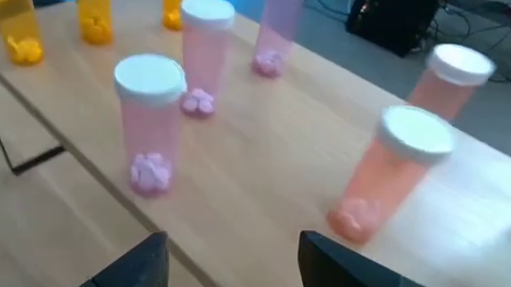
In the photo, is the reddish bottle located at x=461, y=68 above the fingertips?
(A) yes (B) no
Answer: A
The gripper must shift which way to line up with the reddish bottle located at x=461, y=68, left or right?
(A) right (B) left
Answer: A
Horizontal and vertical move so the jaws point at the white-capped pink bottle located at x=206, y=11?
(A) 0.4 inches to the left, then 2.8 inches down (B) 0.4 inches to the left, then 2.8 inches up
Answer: B
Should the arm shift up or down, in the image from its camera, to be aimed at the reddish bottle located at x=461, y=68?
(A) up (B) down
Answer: A
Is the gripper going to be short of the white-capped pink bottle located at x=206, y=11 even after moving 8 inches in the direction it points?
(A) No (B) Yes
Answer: A
